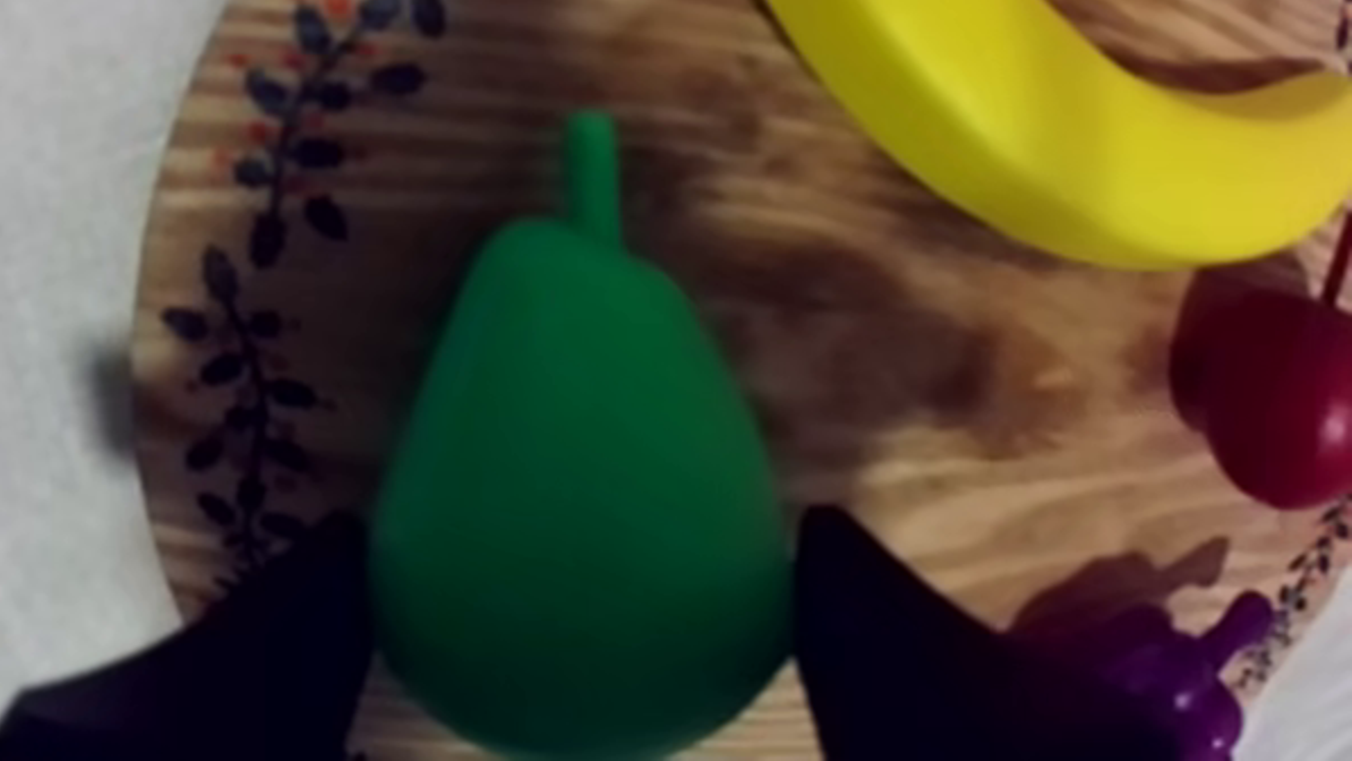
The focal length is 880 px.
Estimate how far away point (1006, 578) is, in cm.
17.3
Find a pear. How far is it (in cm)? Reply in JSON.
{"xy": [583, 565], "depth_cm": 10.1}
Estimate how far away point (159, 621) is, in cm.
15.2
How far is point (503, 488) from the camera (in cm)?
10.2
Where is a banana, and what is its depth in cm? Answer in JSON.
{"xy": [1142, 177], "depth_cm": 10.8}
